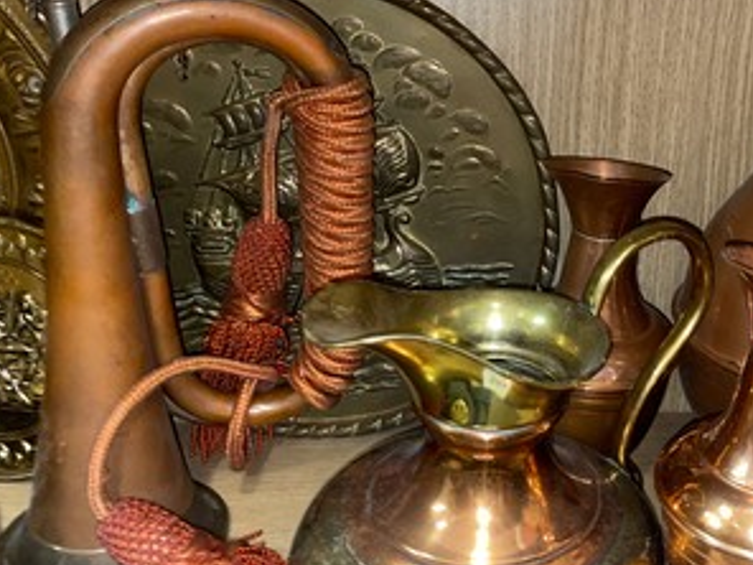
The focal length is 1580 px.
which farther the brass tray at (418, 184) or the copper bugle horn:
brass tray
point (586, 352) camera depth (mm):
668
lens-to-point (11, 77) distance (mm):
745
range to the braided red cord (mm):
729
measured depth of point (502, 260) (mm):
846
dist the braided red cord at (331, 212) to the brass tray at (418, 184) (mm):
101
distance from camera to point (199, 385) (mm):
750
